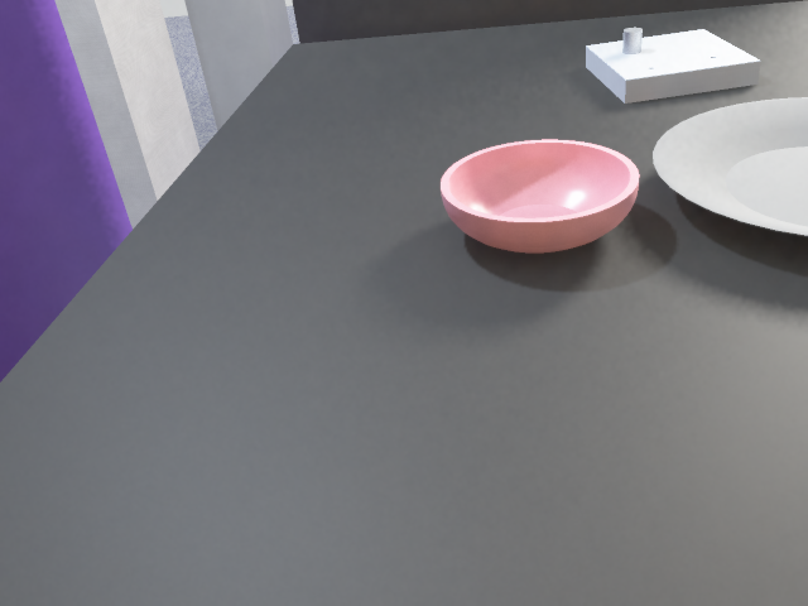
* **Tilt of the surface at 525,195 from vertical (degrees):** 60
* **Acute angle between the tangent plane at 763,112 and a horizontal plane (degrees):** 24
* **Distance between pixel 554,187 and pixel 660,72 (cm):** 19
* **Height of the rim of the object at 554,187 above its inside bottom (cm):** 3
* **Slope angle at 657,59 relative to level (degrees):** 0
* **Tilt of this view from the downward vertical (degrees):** 57
